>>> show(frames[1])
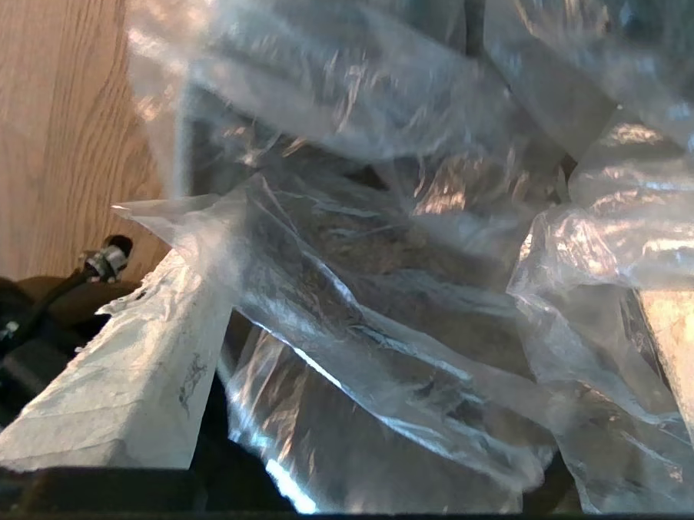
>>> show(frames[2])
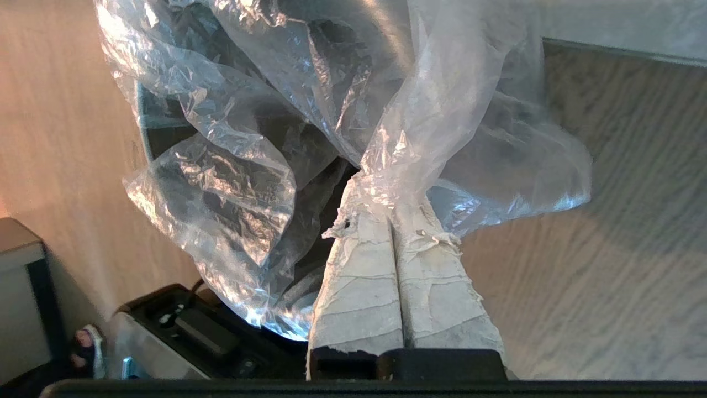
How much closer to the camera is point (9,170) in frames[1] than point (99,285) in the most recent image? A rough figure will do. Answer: 0.52 m
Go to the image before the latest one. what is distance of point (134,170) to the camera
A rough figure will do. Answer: 0.56 m
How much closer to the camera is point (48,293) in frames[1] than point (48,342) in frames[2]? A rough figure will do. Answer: 0.96 m
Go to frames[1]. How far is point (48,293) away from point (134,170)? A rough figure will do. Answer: 0.19 m
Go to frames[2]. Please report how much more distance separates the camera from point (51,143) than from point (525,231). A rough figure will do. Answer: 0.61 m
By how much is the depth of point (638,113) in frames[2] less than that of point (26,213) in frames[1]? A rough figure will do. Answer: 0.32 m
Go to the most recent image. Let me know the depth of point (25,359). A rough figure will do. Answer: 1.31 m
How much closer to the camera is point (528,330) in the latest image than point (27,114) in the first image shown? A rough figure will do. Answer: 0.14 m
